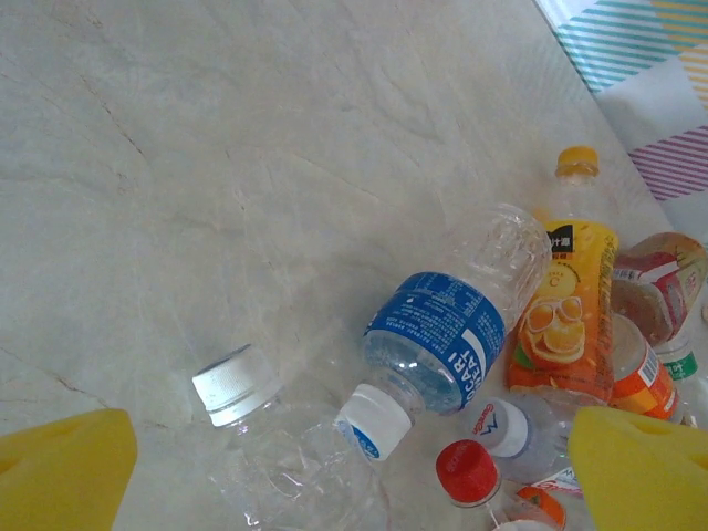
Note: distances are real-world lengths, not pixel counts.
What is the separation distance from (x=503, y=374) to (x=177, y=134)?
26.1cm

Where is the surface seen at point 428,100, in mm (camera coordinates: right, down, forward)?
(58, -120, 312)

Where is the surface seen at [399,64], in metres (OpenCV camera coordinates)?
(0.036, -0.140, 0.300)

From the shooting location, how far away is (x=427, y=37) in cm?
32.2

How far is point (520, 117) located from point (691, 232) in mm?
354

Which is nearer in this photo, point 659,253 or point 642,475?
point 642,475

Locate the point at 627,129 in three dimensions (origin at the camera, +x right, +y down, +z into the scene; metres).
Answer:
(0.320, -0.157, 0.492)

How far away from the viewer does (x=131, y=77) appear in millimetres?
195

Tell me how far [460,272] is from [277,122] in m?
0.127

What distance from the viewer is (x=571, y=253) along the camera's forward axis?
0.992 feet

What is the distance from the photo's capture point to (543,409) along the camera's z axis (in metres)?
0.262

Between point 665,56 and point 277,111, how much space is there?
41.3cm

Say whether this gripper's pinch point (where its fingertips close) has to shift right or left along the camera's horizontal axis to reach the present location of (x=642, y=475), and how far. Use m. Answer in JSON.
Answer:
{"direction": "right", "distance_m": 0.049}

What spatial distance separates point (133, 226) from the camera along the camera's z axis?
0.187 m

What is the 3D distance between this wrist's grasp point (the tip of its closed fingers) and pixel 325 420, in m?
0.139

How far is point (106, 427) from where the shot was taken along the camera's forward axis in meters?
0.083

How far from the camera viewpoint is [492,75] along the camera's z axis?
365 mm

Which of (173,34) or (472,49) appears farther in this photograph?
(472,49)

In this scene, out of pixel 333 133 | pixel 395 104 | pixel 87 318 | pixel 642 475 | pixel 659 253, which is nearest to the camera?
pixel 642 475

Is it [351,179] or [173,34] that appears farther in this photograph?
[351,179]

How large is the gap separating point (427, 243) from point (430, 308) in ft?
0.295

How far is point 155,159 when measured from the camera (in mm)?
196

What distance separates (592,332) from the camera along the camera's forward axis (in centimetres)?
28.0

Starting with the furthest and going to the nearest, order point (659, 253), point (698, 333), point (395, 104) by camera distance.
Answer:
point (698, 333)
point (659, 253)
point (395, 104)

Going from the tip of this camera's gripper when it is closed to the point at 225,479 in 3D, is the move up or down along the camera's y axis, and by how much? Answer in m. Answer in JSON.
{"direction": "down", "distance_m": 0.060}

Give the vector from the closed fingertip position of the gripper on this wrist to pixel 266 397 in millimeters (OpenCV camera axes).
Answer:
(-34, 18, 84)

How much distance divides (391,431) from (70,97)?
0.198 meters
